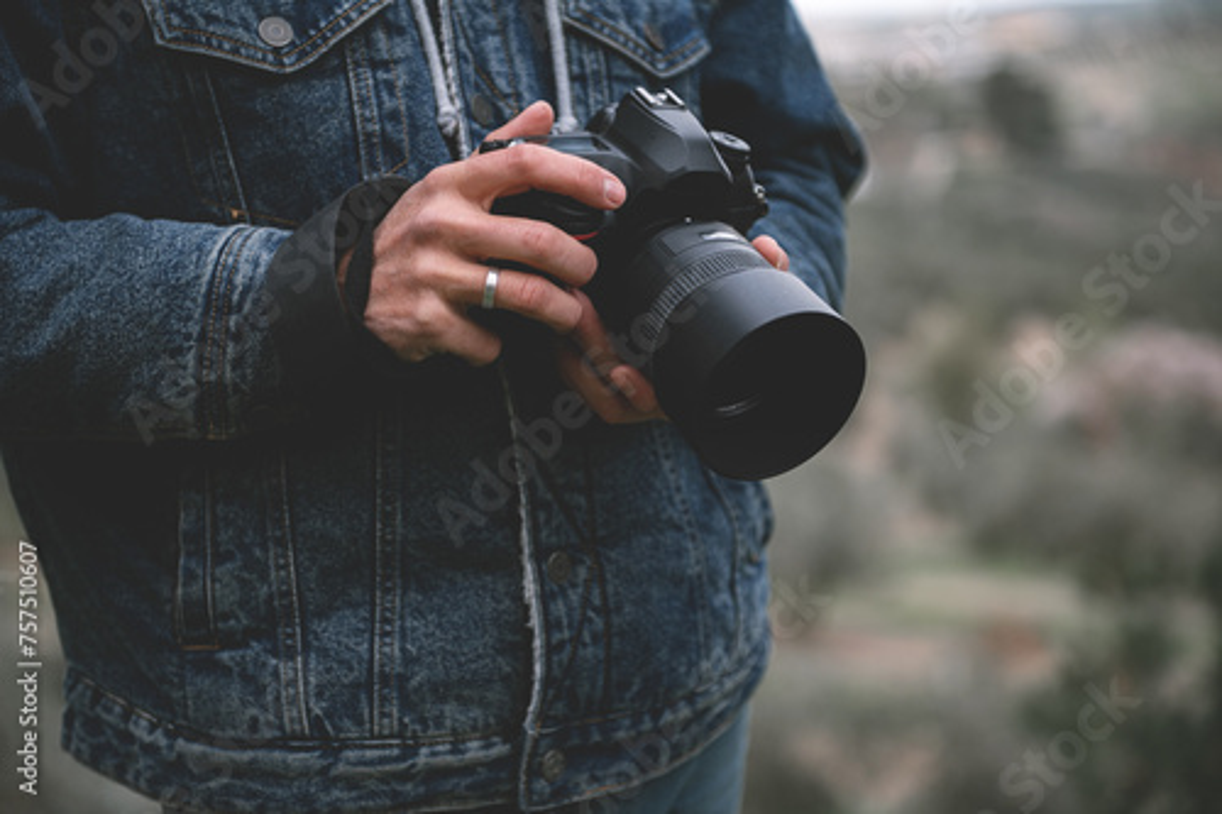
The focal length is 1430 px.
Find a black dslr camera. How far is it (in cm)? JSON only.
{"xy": [702, 289], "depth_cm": 61.2}
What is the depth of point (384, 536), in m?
0.633
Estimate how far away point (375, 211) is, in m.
0.610
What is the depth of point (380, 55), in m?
0.644
